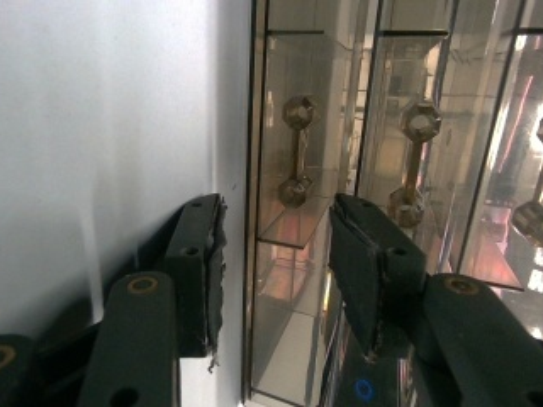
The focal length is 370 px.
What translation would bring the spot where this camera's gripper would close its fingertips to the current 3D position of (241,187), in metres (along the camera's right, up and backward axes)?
(-0.011, 0.012, -0.017)

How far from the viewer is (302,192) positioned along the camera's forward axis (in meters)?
0.123

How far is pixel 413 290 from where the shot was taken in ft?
0.232

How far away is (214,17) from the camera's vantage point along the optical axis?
0.310 ft

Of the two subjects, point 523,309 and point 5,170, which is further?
point 523,309

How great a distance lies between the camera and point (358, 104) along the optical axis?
0.112m

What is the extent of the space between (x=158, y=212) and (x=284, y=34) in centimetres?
6.9

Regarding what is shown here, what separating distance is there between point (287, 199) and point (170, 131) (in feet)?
0.175

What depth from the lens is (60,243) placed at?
5.9cm

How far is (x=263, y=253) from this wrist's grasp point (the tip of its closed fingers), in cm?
2.8

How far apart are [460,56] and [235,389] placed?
0.470ft

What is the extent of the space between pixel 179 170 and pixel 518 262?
101 millimetres

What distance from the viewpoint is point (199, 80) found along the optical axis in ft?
0.303

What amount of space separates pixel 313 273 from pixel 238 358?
5.4cm

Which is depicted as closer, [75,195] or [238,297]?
[75,195]

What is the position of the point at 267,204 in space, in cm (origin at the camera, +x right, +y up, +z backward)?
(-0.2, 0.0, -13.1)

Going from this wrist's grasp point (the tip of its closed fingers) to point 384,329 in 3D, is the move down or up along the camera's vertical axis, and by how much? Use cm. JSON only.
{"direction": "down", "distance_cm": 1.8}

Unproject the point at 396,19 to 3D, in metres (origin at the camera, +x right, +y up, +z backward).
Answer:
(0.034, 0.051, -0.103)

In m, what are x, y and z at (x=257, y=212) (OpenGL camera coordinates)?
(-0.005, -0.003, -0.133)

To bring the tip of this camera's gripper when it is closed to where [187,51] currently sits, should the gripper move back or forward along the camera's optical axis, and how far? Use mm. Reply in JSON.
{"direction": "back", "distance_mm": 27}

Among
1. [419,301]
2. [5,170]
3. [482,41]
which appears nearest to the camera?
[5,170]

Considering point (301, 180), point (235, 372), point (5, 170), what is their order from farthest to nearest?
1. point (235, 372)
2. point (301, 180)
3. point (5, 170)

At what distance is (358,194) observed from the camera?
0.116 m

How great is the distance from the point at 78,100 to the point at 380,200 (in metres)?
0.088

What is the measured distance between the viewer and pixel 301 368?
0.487 feet

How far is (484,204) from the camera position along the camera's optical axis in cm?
11.1
